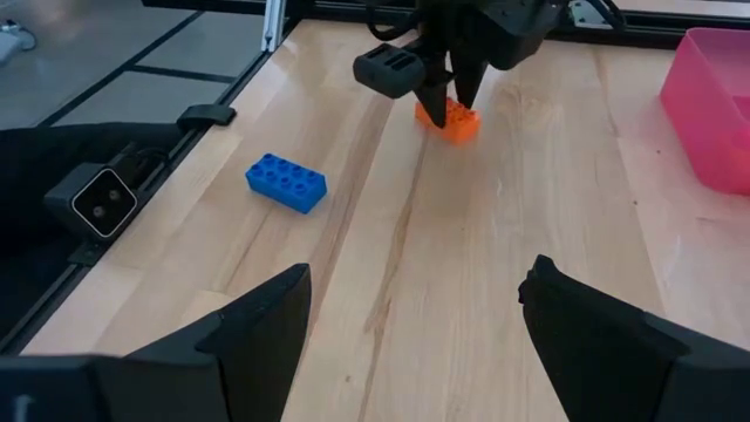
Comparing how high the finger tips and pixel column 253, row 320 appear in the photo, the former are higher.
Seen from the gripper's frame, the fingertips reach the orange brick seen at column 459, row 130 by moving 7 centimetres to the right, 0 centimetres up and 27 centimetres forward.
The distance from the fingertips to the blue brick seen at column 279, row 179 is 23 centimetres.
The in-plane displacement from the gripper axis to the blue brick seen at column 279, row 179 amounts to 9 centimetres to the left and 3 centimetres down.
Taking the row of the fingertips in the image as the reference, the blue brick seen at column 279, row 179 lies above it.
